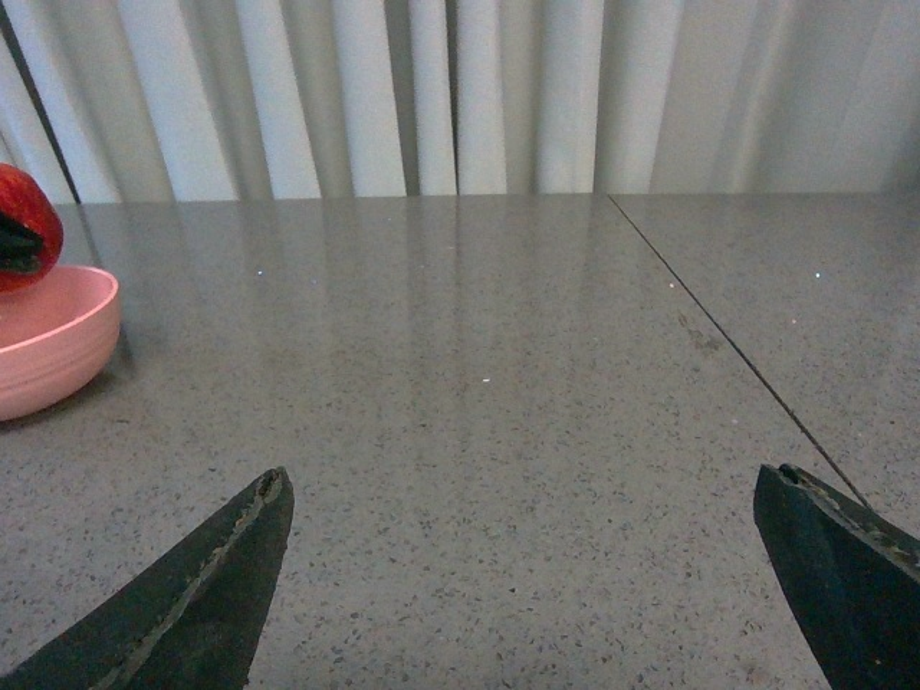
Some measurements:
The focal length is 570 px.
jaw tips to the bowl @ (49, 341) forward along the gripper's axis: 7.0 inches
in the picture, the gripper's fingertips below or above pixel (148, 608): Above
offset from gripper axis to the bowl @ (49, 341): Left by 8.7 inches / down by 2.8 inches
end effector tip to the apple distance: 14.3 inches
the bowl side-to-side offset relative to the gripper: Left by 8.7 inches
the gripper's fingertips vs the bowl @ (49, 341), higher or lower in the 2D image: Lower
